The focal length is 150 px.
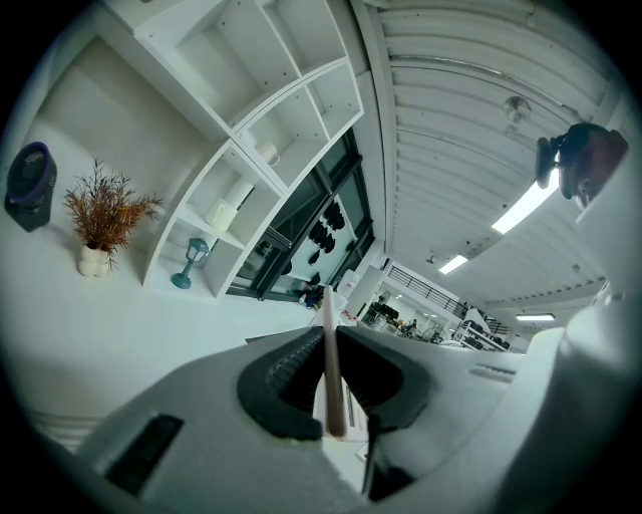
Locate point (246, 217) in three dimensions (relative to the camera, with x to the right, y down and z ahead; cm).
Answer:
(-33.6, -16.0, 59.1)

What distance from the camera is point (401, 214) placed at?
9.626ft

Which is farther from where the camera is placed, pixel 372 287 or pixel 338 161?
pixel 372 287

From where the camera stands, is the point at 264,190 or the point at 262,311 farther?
the point at 262,311

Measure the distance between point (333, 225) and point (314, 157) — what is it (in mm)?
1701

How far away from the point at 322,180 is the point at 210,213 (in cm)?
136.2

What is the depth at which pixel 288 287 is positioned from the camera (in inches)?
91.80

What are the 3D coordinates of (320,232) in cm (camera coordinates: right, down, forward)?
(-6.3, -31.1, 206.0)

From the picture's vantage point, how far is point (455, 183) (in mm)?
1484

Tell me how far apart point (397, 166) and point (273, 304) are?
2.624m

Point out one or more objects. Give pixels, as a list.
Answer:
- calculator [328,362]

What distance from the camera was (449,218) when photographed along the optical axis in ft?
6.815

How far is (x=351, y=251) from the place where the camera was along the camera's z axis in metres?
3.297

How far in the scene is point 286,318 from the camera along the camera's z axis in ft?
5.841

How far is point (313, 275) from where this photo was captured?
259.7cm

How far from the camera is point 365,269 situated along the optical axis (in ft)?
13.036

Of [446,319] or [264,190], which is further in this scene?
[446,319]

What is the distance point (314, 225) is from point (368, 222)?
187.8cm
